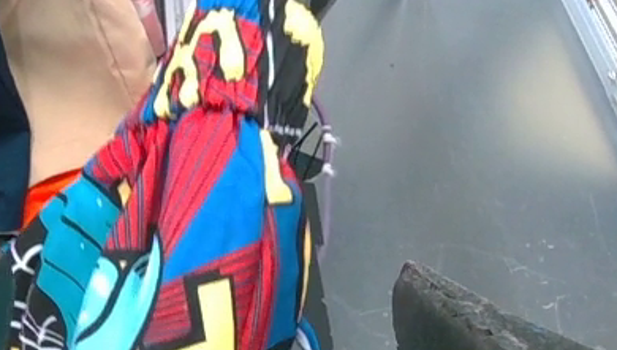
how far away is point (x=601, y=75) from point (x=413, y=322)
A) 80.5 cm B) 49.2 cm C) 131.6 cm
A) 80.5 cm
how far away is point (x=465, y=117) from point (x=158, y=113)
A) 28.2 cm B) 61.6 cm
B) 61.6 cm
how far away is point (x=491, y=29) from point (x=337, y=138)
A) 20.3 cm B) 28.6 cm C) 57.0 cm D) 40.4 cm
B) 28.6 cm
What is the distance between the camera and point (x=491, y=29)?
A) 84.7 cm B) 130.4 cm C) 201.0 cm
A) 84.7 cm
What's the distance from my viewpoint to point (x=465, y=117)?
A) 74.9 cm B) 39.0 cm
A) 74.9 cm
